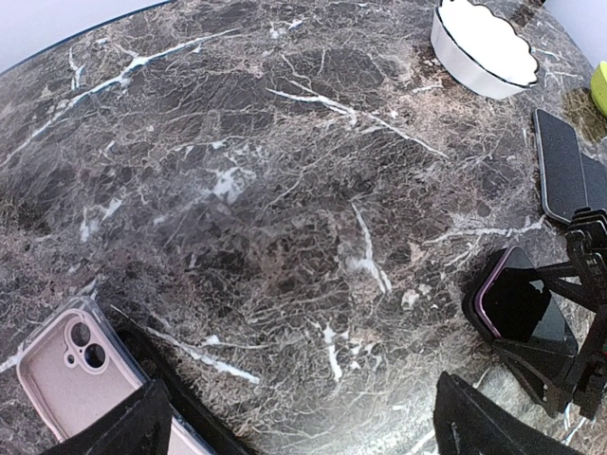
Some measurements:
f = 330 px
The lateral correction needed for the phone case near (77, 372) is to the left.
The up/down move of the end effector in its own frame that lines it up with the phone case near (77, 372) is 64 mm down.
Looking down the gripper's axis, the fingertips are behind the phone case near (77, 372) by 48 mm.
